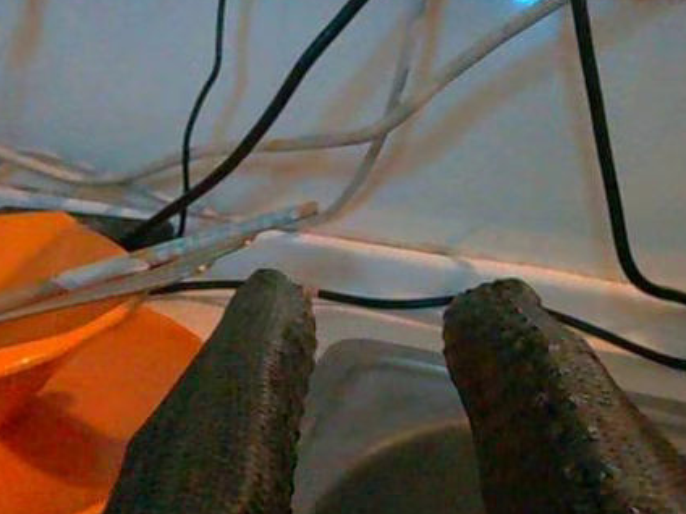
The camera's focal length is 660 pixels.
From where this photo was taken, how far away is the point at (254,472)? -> Close to 64 mm.
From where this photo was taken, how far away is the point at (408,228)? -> Close to 397 mm.
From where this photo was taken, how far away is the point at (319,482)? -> Close to 248 mm.
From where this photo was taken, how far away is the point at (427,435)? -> Close to 291 mm.
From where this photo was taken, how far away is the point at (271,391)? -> Close to 74 mm.
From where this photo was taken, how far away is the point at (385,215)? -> Close to 396 mm.
